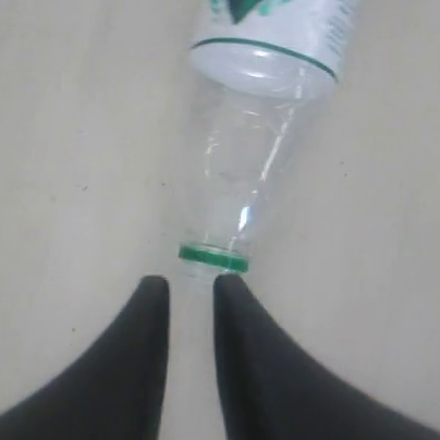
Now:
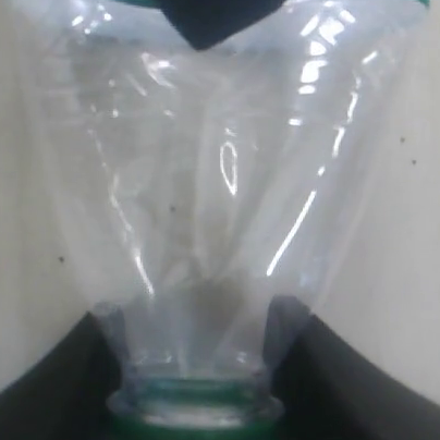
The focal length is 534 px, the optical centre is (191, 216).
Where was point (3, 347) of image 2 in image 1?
[133, 247]
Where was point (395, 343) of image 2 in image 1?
[319, 283]
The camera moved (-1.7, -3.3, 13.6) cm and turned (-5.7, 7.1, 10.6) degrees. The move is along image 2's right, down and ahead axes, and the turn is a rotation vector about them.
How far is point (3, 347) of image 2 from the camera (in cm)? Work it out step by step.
Same point in image 1: (133, 247)
Lens distortion: small
Corrected for the turn = (133, 247) rotated by (5.7, -7.1, -10.6) degrees = (67, 211)
Shift in y = 211 − 347 = -136 px
Pixels from centre = 211 − 216 = -5 px
Depth = (focal length × move down − pixels from centre × move ahead) ÷ shift = (534 × (-3.3) − (-5) × 13.6) ÷ (-136) = (-1762.2 − (-68)) ÷ (-136) = -1694.2 ÷ (-136) = 12.5 cm
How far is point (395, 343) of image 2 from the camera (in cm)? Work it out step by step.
Same point in image 1: (319, 283)
Lens distortion: small
Corrected for the turn = (319, 283) rotated by (5.7, -7.1, -10.6) degrees = (255, 211)
Shift in x = 255 − 395 = -140 px
Pixels from centre = 255 − 191 = 64 px
Depth = (focal length × move right − pixels from centre × move ahead) ÷ shift = (534 × (-1.7) − 64 × 13.6) ÷ (-140) = (-907.8 − 870.4) ÷ (-140) = -1778.2 ÷ (-140) = 12.7 cm
